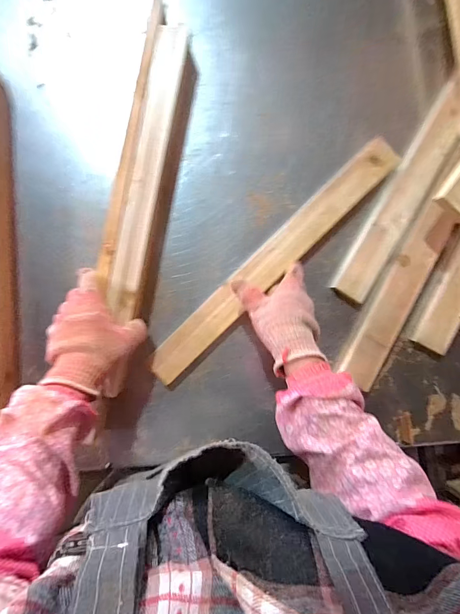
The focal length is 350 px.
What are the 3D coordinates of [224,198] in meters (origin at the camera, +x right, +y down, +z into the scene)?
(-0.009, -0.165, 0.526)

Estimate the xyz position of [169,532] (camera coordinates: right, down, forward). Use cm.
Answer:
(-4.0, 14.8, 22.7)

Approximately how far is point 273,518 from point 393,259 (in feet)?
1.417

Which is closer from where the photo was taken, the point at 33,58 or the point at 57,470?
the point at 57,470

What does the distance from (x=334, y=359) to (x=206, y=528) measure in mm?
374

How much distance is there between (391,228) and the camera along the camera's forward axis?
52.9 cm

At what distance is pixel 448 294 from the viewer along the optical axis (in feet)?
1.781

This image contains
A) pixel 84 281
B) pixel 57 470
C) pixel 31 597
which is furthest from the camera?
pixel 84 281

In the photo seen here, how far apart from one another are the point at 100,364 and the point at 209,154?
336 mm

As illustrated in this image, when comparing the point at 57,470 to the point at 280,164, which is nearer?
the point at 57,470

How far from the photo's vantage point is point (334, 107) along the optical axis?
1.744 ft

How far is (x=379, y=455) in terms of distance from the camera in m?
0.334

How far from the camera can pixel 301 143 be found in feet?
1.757

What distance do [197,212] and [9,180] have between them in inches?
10.57

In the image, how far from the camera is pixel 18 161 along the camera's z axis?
49.8cm

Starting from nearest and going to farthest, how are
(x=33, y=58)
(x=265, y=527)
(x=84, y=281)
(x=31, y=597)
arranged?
(x=31, y=597), (x=265, y=527), (x=84, y=281), (x=33, y=58)

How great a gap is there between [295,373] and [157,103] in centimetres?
39.3

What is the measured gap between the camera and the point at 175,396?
52.7 cm

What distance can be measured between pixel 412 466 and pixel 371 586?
163 mm

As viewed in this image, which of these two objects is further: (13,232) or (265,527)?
(13,232)

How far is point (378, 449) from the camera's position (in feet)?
1.103

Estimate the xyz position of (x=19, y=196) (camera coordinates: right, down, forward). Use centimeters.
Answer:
(-30.5, -15.9, 50.0)

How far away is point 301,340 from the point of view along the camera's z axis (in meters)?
0.402
